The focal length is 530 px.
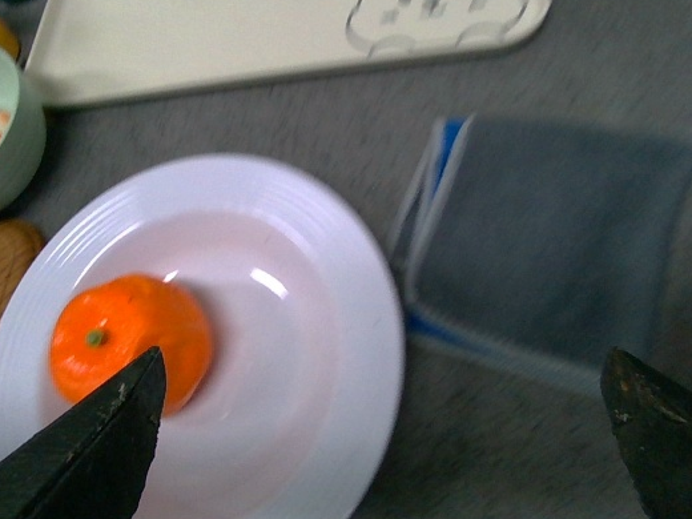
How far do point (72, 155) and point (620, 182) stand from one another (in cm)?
34.9

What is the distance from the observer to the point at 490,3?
329 mm

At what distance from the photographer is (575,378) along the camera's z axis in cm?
24.1

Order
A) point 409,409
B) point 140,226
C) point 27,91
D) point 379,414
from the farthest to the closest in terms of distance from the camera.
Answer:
point 27,91
point 140,226
point 409,409
point 379,414

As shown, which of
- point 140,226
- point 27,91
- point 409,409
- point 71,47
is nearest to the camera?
point 409,409

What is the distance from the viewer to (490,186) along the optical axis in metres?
0.27

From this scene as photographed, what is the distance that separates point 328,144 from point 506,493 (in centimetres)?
20.9

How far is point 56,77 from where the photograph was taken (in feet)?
1.31

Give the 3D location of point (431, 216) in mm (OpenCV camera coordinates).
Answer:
(44, -22, 272)

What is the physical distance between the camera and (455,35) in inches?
12.84

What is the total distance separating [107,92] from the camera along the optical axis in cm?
38.1

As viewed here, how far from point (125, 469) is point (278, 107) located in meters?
0.29

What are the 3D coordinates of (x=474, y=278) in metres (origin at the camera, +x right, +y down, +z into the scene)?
(0.061, 0.009, 0.257)

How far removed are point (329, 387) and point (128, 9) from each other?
34.9 centimetres

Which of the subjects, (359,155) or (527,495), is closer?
(527,495)

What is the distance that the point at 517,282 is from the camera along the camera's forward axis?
9.90 inches

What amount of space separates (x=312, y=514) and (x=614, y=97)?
0.866 feet

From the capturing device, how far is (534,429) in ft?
0.80

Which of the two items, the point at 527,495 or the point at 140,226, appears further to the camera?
the point at 140,226

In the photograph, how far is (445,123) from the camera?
0.923 feet

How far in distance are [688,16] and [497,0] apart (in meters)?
0.11

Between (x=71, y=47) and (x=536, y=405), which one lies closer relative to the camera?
(x=536, y=405)

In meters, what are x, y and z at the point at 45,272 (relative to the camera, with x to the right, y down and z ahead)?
(-0.170, 0.007, 0.294)
